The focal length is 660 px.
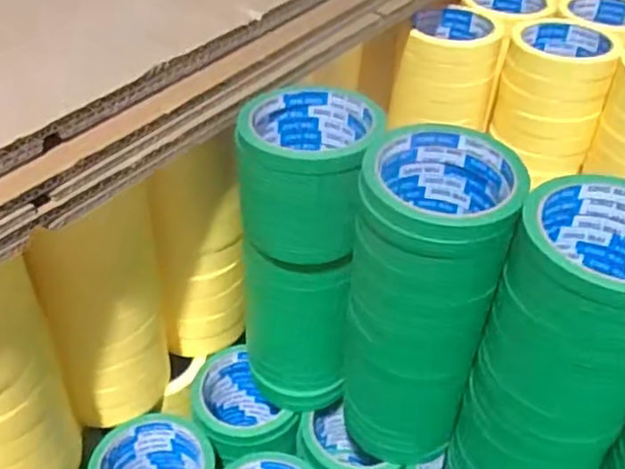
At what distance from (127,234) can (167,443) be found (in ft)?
0.648

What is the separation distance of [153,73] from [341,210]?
139 mm

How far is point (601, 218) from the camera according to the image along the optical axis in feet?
1.240

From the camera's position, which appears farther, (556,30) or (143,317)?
(556,30)

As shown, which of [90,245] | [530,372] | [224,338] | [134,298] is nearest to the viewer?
[530,372]

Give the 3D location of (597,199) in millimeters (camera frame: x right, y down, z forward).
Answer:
(160, -20, 369)

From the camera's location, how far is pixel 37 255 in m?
0.394

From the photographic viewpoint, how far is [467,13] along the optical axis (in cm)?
64.7

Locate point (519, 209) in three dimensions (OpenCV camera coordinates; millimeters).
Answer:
(109, -13, 346)

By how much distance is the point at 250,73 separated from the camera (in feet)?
1.423

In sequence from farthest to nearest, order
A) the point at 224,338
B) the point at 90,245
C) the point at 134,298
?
the point at 224,338
the point at 134,298
the point at 90,245

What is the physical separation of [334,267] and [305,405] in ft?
0.486

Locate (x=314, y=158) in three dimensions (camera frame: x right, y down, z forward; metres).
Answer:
(0.001, -0.045, 0.391)

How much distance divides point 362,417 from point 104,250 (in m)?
0.235

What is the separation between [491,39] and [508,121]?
3.15 inches

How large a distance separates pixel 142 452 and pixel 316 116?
312 mm

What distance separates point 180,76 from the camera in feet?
1.314

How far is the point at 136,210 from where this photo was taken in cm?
44.1

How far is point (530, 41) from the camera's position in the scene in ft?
2.081

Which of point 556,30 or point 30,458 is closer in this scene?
point 30,458

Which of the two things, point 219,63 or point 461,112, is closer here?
point 219,63

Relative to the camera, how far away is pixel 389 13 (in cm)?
54.9

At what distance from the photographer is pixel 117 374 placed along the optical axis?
1.609ft
